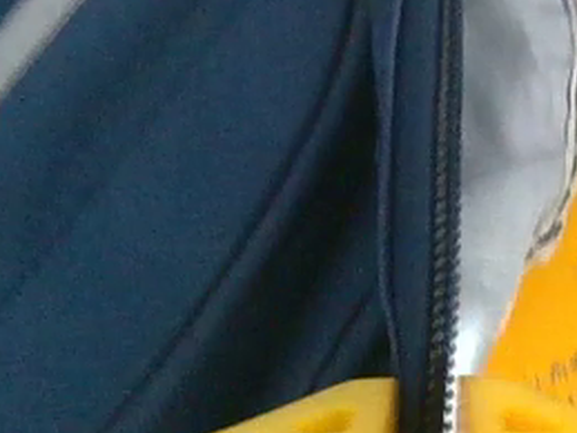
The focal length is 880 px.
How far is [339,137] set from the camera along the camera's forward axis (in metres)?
0.118

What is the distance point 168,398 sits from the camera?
122 millimetres

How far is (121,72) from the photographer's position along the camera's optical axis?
122 millimetres

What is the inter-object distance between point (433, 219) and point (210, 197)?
0.142 ft

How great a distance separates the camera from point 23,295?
128 millimetres

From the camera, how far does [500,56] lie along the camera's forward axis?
0.124 meters

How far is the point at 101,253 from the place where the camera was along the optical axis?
125 mm

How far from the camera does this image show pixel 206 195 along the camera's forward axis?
0.121 metres

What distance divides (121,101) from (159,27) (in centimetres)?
1.1

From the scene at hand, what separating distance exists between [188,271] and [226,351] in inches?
0.46

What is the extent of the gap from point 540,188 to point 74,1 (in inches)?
2.77

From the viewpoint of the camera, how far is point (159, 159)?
123 mm

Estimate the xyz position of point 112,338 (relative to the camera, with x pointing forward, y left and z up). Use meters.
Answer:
(0.124, 0.023, -0.016)

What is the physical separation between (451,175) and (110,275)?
0.184ft

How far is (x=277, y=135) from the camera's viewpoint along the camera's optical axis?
0.391 ft

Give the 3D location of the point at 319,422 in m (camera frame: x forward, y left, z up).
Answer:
(0.083, -0.003, -0.019)

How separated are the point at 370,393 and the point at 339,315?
1.37 inches

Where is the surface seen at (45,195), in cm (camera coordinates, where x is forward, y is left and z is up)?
(12.6, 3.3, 0.3)
